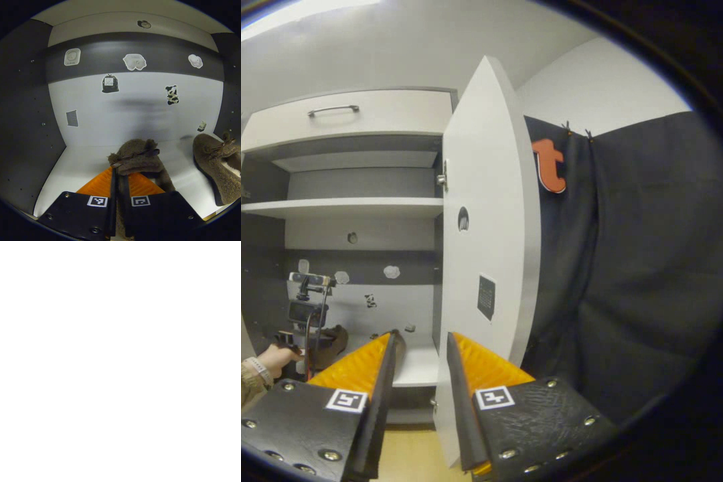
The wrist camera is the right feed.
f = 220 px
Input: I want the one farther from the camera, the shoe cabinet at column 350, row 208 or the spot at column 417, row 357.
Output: the spot at column 417, row 357
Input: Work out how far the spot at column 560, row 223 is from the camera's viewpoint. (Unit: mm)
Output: approx. 837 millimetres
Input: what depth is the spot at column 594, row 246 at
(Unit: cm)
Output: approx. 89.3 centimetres
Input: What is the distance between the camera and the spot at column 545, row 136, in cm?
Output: approx. 84.9 centimetres
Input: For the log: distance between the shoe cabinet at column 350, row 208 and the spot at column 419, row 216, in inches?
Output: approx. 8.4 inches
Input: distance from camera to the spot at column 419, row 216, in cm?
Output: approx. 55.4 centimetres
